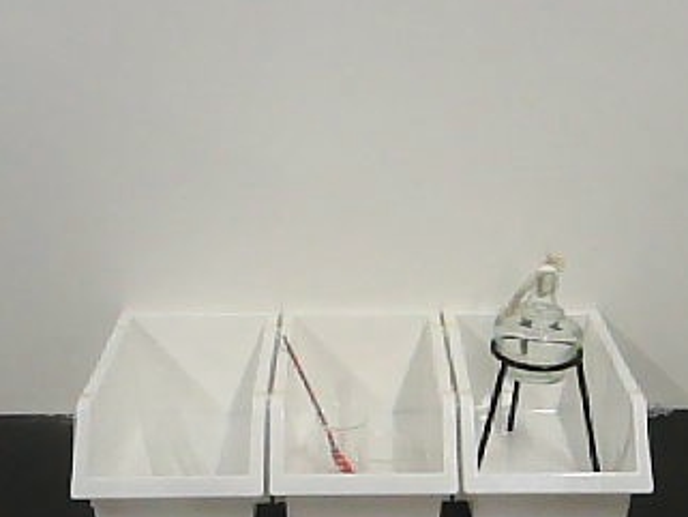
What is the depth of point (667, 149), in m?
0.97
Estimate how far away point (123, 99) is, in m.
0.95
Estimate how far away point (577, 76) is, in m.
0.95
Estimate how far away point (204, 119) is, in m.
0.95
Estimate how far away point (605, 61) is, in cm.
94.3
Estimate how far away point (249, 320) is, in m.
1.03
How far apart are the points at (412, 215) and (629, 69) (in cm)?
23.5
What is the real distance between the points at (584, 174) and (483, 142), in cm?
10.0
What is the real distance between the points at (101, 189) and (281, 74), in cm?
20.0
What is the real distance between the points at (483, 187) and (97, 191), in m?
0.36
